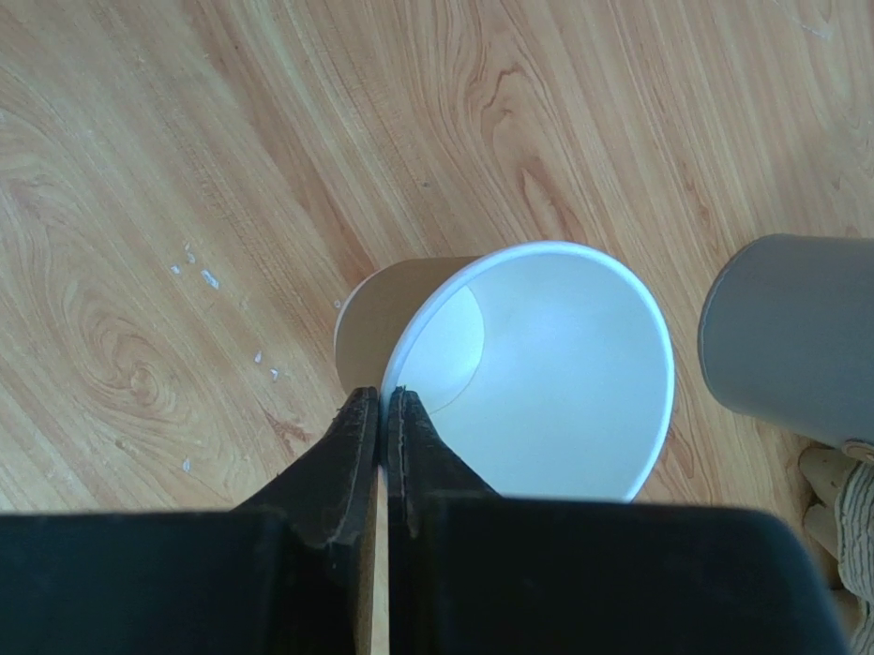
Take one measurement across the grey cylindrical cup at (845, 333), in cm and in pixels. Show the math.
Actual span ≈ 9.9 cm
Edge pixels: (841, 444), (850, 238)
Apparent span = √((850 − 841)² + (444 − 238)²) = 206 px
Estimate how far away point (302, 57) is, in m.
0.239
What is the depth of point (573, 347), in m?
0.179
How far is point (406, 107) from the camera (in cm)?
25.6
